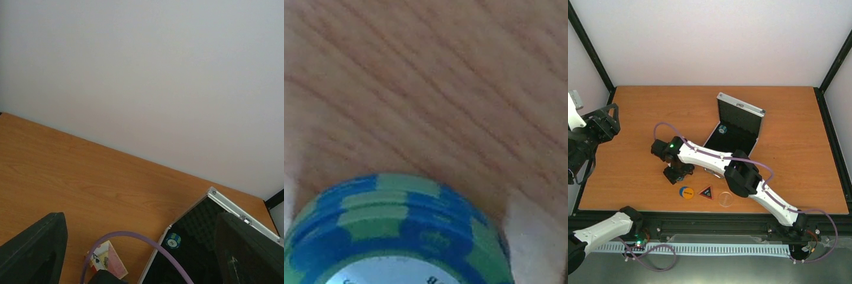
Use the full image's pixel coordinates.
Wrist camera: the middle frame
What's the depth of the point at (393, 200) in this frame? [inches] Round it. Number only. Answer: 3
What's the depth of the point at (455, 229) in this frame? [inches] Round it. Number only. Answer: 3
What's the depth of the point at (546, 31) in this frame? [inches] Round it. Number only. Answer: 3
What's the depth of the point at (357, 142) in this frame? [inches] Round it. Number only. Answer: 3
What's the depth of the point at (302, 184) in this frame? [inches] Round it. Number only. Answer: 4
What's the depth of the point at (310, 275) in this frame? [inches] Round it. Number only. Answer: 3
